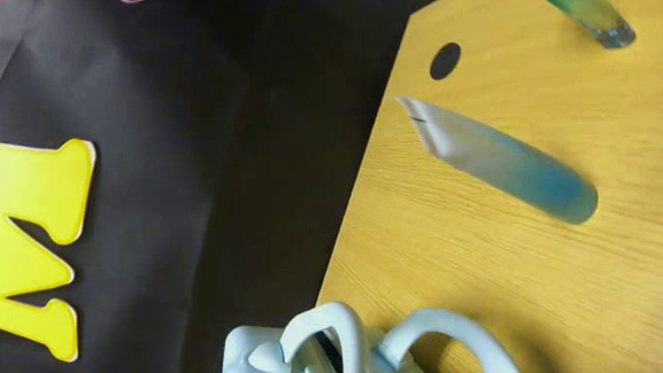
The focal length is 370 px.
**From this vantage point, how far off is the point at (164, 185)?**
40.7 centimetres

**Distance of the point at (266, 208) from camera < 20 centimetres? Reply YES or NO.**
NO

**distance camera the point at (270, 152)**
44.2 centimetres

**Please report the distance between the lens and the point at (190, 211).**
41.6 centimetres

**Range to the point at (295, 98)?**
44.5 centimetres

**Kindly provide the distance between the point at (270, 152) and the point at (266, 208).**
7.9 centimetres

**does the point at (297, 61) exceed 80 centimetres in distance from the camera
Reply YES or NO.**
NO

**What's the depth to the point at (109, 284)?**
39.3 centimetres

